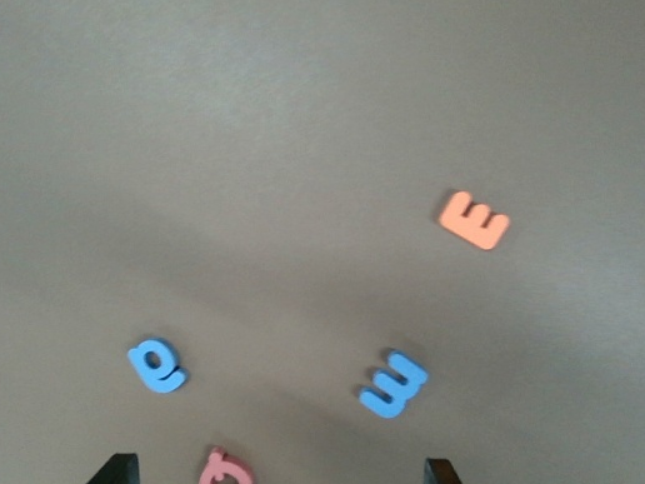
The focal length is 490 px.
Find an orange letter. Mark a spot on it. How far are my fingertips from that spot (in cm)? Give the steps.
Where the fingertips would meet: pixel (282, 481), depth ≈ 16.4 cm
Orange letter: pixel (474, 224), depth ≈ 25.5 cm
Forward = object depth - fingertip depth = 25.5 - 16.4 = 9.1 cm
Right of the fingertips ≈ 9.6 cm
Down from the fingertips ≈ -10.1 cm
Straight-line distance = sqrt(forward^2 + right^2 + down^2) = sqrt(9.1^2 + 9.6^2 + (-10.1)^2) = 16.6 cm
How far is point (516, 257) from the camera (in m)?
0.26
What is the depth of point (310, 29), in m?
0.24
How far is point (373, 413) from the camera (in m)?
0.29
